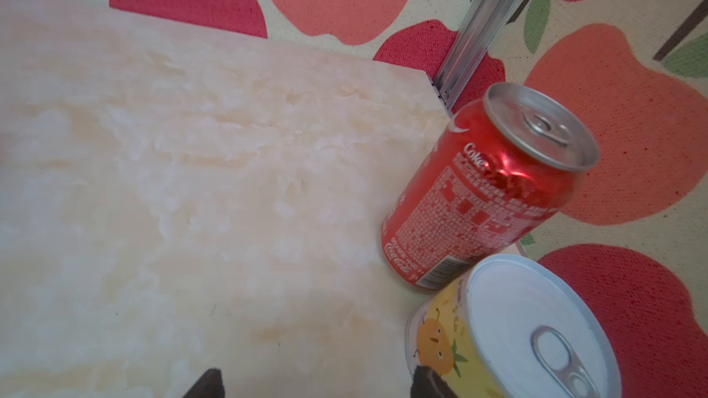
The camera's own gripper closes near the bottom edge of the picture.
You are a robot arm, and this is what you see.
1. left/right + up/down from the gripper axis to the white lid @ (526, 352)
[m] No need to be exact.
0.10 metres right, 0.02 metres down.
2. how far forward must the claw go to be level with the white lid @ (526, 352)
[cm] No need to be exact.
3 centimetres.
